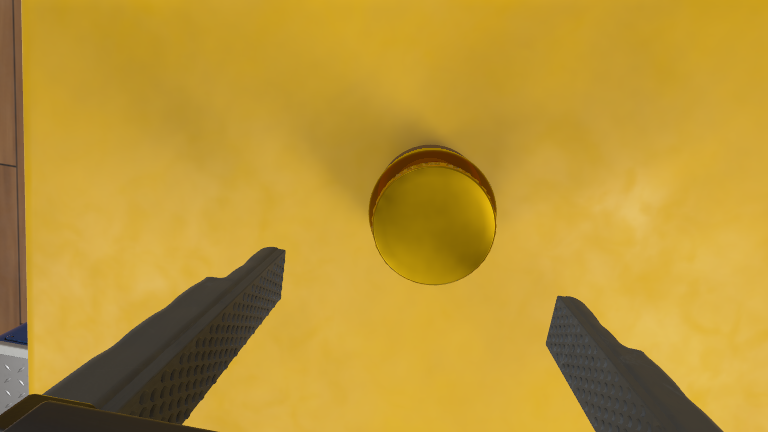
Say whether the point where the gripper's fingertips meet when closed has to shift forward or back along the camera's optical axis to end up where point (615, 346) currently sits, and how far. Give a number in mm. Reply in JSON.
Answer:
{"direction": "back", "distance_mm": 51}

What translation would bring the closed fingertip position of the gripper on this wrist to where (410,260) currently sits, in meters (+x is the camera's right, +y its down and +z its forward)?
(-0.002, -0.015, 0.011)

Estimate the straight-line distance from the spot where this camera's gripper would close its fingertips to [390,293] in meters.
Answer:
0.113

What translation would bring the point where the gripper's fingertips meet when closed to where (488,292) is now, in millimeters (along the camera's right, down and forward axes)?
(57, 16, 105)

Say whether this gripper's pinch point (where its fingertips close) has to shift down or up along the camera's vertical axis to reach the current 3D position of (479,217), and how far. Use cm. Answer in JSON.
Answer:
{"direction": "up", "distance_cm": 3.5}

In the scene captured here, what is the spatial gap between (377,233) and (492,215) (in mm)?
54

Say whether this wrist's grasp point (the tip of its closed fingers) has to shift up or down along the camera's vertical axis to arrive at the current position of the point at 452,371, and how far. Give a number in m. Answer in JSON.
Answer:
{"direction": "down", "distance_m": 0.074}

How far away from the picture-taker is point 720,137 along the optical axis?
10.98 inches

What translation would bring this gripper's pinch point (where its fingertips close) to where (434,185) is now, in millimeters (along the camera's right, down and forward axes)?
(9, -50, 3)

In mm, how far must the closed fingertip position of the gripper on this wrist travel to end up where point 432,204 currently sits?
43

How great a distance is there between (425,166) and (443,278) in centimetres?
5.4

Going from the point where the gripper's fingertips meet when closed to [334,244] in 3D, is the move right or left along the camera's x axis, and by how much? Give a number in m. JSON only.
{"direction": "left", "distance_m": 0.048}

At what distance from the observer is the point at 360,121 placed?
294 mm

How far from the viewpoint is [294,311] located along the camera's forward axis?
32.4 cm

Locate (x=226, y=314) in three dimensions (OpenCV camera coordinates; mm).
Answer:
(-48, 30, 140)

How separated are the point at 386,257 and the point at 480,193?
53 millimetres

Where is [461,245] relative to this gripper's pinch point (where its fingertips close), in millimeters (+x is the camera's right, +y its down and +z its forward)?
(22, -22, 8)

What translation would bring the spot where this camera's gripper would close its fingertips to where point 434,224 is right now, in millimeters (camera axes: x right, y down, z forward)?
(9, -32, 7)

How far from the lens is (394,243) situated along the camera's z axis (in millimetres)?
215

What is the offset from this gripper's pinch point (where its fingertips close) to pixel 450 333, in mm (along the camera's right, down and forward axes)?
(32, 46, 113)
